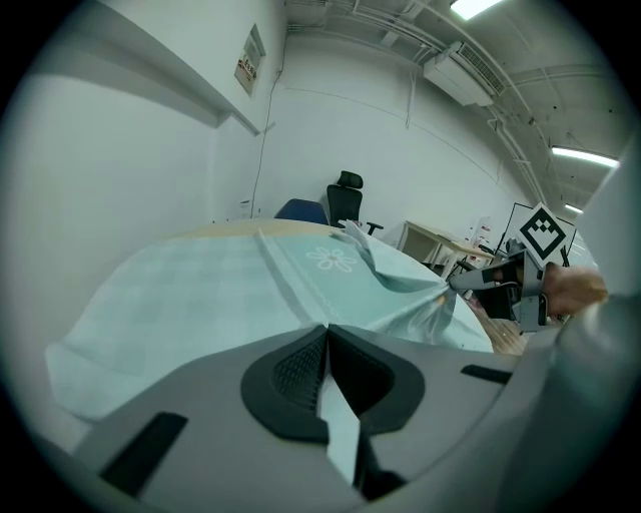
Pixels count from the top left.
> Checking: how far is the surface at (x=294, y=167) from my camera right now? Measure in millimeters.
1595 mm.
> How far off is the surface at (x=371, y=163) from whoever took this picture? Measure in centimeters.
166.5 cm.
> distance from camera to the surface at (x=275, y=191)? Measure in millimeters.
1679 mm.
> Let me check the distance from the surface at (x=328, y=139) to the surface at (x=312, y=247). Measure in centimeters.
162.6 cm.
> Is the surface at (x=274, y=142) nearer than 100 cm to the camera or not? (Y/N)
N.
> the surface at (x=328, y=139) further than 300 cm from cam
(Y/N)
N.
